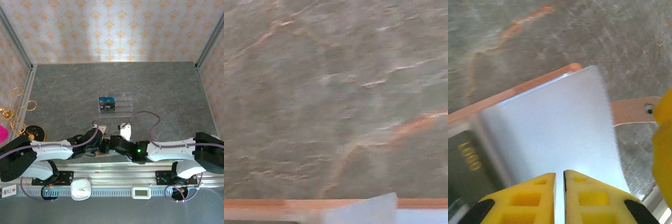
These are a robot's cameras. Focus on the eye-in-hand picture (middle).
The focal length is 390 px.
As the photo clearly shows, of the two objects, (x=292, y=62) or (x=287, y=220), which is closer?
(x=287, y=220)

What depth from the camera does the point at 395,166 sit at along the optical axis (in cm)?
17.6

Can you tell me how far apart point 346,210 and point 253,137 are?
69 mm

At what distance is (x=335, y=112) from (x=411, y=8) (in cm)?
6.7

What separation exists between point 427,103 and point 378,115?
0.93 inches

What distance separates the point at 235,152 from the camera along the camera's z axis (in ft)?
0.688

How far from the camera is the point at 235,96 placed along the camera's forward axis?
224mm

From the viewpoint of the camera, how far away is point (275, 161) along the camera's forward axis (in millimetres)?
199

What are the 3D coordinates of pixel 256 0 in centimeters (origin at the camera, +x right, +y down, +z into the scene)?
(-5.0, -7.1, 24.8)

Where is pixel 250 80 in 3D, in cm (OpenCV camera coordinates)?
(-4.9, -1.8, 22.5)

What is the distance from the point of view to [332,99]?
20.1cm

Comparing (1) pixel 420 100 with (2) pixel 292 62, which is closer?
(1) pixel 420 100

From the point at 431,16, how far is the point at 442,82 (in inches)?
1.48

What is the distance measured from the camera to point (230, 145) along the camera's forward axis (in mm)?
213

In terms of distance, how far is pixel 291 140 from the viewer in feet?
0.658

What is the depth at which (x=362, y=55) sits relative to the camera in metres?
0.205

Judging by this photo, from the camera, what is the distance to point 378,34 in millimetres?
206

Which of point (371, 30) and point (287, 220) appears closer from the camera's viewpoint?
point (287, 220)

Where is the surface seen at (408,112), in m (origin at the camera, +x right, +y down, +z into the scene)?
(0.034, 0.000, 0.184)

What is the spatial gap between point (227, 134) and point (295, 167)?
0.159 feet

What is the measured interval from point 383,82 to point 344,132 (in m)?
0.031
